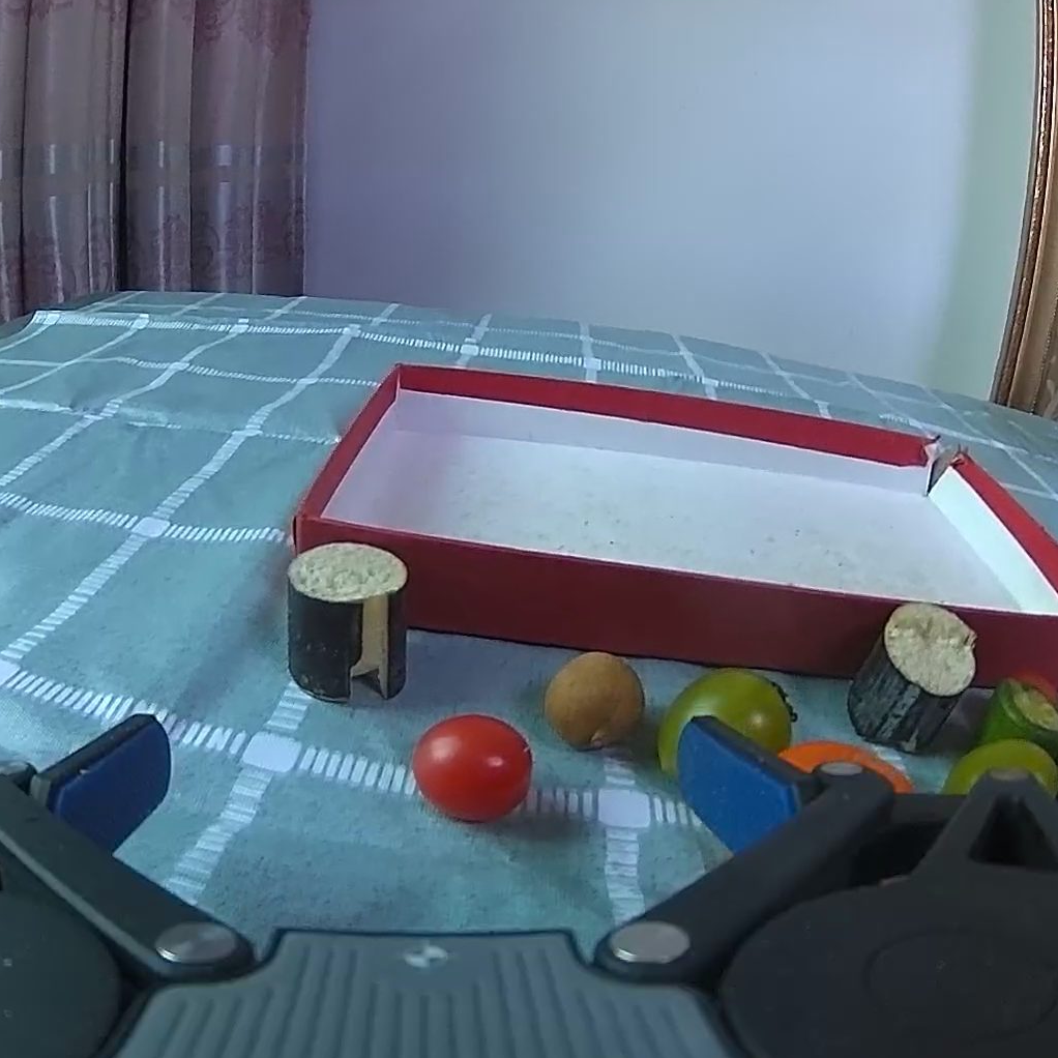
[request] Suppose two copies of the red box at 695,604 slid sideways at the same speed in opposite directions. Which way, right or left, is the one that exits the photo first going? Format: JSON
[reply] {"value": "right"}
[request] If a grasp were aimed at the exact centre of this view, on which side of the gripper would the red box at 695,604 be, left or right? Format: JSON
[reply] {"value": "right"}
